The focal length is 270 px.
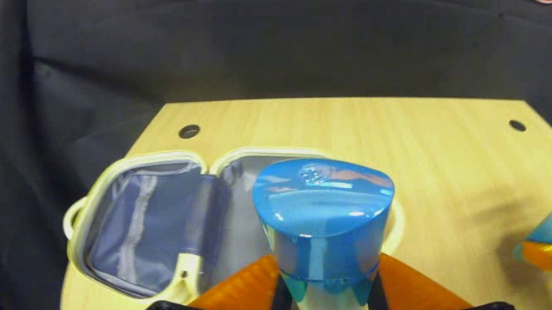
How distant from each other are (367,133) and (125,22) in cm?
67.4

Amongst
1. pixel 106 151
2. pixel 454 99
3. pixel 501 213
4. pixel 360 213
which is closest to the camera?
pixel 360 213

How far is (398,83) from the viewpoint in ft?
2.017

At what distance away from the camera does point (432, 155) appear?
19.70 inches

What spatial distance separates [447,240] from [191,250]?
381 millimetres

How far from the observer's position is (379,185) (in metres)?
0.083

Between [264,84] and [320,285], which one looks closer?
[320,285]

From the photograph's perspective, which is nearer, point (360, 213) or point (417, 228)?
point (360, 213)

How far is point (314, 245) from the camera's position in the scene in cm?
7.7

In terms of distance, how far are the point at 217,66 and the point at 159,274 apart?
53.0cm

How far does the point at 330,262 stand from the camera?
82mm

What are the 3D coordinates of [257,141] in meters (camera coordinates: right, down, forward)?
(-0.044, -0.034, 0.616)

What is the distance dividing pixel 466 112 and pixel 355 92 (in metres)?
0.328

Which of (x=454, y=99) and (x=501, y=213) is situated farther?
(x=454, y=99)

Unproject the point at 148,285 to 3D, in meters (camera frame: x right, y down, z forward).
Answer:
(-0.198, 0.217, 0.319)

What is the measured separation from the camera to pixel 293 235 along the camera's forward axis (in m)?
0.077

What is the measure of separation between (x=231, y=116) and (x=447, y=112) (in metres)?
0.593

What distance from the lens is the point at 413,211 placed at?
1.326 ft

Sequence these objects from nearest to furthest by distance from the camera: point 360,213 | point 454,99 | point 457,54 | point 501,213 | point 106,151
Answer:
1. point 360,213
2. point 501,213
3. point 457,54
4. point 454,99
5. point 106,151

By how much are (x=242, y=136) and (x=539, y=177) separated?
2.367 feet

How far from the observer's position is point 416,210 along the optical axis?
0.406 m

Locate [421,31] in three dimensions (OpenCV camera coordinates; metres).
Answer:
(0.316, -0.317, 0.476)

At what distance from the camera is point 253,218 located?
1.460 ft
